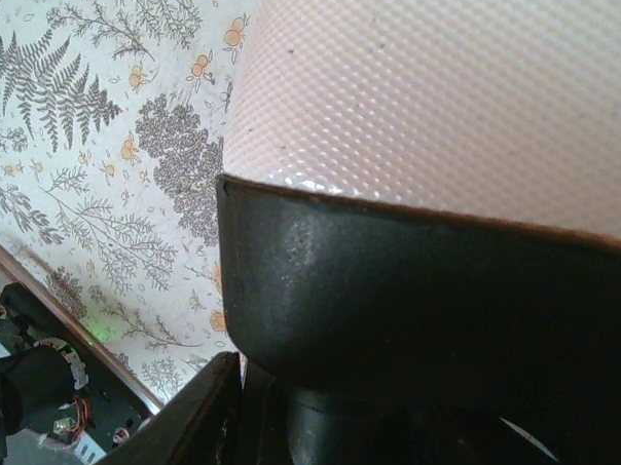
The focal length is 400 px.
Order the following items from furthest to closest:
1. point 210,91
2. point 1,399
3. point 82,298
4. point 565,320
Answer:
point 82,298, point 1,399, point 210,91, point 565,320

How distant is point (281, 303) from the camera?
2.04 inches

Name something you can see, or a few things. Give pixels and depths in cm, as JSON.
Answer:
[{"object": "white shell", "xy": [443, 90], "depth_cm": 4.7}, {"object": "black fitting", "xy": [412, 295], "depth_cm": 4.7}]

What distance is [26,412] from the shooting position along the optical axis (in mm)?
337

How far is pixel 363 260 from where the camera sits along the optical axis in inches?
1.86

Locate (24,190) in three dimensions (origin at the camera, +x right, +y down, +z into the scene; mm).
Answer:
(-275, -41, 382)

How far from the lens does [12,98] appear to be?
14.50 inches

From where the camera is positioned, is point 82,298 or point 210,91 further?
point 82,298

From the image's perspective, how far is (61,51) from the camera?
0.34m

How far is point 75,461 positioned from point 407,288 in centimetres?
50.4

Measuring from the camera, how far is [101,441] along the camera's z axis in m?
0.39

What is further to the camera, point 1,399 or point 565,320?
point 1,399

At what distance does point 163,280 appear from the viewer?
0.34 metres

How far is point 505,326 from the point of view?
4.6 cm

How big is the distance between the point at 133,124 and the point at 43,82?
104 mm

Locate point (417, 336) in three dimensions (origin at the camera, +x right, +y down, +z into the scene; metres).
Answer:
(0.013, 0.013, 0.048)

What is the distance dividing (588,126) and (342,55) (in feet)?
0.10

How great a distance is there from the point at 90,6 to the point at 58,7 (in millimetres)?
36
